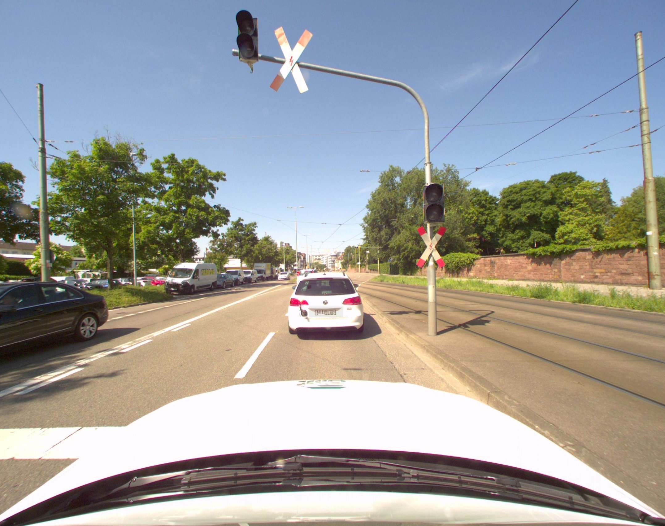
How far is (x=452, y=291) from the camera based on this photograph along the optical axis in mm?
17827

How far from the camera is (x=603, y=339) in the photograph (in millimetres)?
5725

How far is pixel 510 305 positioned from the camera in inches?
423

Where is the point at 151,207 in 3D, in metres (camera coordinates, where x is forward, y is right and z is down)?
(24.69, -15.45, -4.66)

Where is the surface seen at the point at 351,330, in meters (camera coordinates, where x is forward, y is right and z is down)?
(6.13, 0.36, 1.36)

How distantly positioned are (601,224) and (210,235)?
73.7m

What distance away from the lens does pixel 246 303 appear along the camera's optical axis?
1437 centimetres

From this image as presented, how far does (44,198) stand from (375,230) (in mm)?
43485

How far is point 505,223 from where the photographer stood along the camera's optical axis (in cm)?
8049

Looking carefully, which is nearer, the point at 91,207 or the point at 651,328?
the point at 651,328

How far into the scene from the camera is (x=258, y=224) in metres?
49.8

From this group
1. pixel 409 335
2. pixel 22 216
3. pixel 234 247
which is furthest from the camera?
pixel 234 247

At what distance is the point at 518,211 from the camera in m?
71.6

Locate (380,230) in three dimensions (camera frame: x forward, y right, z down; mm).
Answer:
(52603, 8131, -5635)

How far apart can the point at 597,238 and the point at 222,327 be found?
87339 millimetres

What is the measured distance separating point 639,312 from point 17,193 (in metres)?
26.9

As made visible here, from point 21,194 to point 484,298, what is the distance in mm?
24766

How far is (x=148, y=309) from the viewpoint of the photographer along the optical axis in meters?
13.1

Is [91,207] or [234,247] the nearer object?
[91,207]

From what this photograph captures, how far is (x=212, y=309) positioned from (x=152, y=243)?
1822 cm

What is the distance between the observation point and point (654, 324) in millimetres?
6996

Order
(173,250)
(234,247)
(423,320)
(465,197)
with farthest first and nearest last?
(465,197)
(234,247)
(173,250)
(423,320)

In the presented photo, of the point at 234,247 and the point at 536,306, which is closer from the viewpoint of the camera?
the point at 536,306
